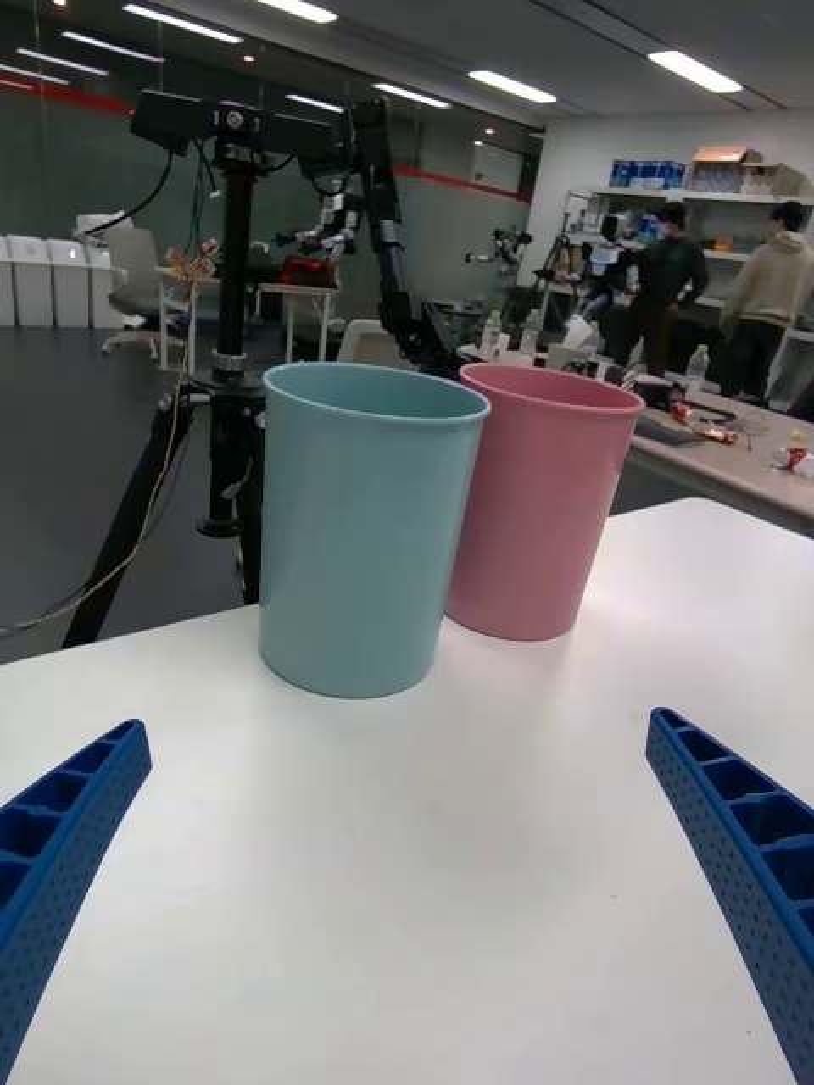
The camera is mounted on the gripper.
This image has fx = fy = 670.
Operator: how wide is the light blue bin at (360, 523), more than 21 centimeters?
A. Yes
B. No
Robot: B
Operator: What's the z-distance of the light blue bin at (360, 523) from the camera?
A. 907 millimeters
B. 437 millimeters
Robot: B
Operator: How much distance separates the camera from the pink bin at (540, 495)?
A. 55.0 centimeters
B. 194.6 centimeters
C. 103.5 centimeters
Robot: A
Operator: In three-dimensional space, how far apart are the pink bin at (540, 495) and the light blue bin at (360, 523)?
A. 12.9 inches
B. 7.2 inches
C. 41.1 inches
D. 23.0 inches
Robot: B
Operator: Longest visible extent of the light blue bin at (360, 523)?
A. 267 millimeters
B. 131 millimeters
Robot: A
